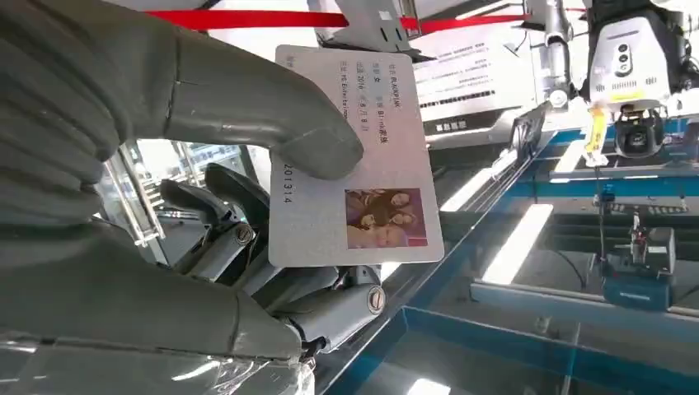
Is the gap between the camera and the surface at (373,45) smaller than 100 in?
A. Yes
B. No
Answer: A
